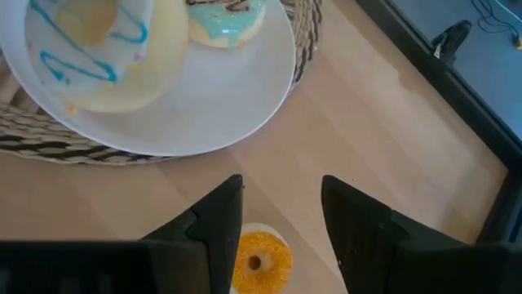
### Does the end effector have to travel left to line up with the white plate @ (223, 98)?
Yep.

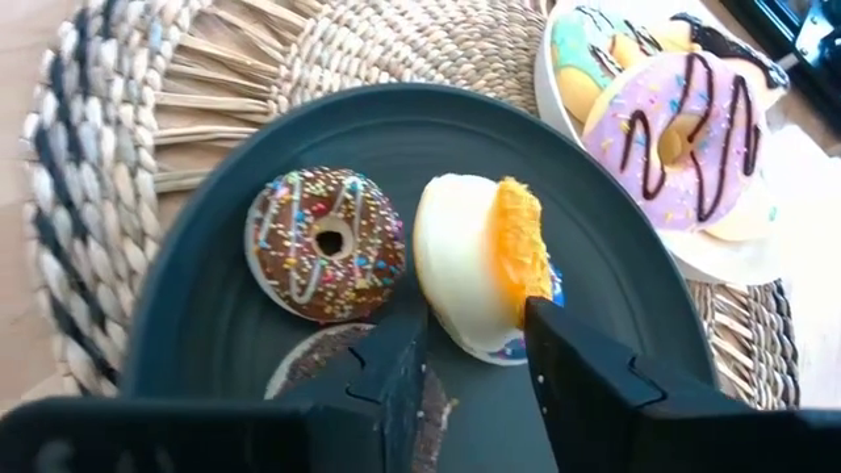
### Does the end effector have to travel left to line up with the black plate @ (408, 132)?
Yep.

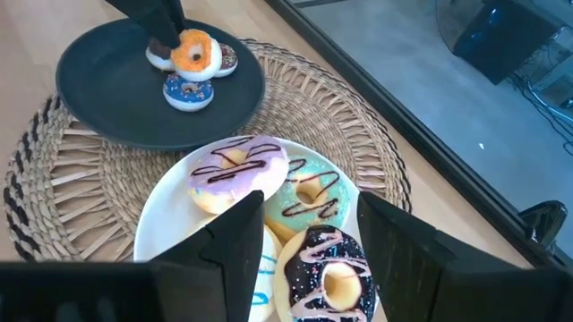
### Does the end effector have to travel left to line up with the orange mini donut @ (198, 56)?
Yep.

